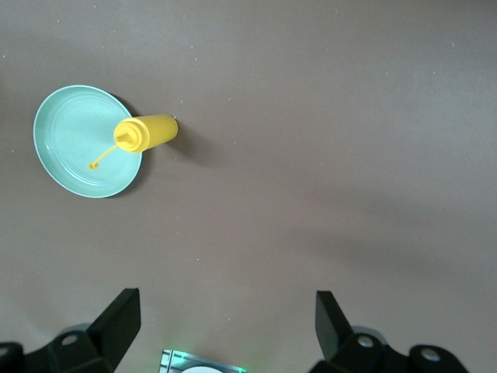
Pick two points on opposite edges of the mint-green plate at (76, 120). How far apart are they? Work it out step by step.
True size ~ 20.1 cm
Opposite edges: (70, 85), (100, 197)
Apparent size = sqrt((100 - 70)**2 + (197 - 85)**2) = 116 px
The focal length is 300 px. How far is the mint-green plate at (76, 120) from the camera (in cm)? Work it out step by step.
Distance from the camera = focal length * true size / apparent size = 300 * 20.1 / 116 = 52.0 cm
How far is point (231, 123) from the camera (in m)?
0.52
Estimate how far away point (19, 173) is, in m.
0.57
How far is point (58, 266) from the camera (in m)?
0.62
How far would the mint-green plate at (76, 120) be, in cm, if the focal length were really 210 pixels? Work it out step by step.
Distance from the camera = focal length * true size / apparent size = 210 * 20.1 / 116 = 36.4 cm
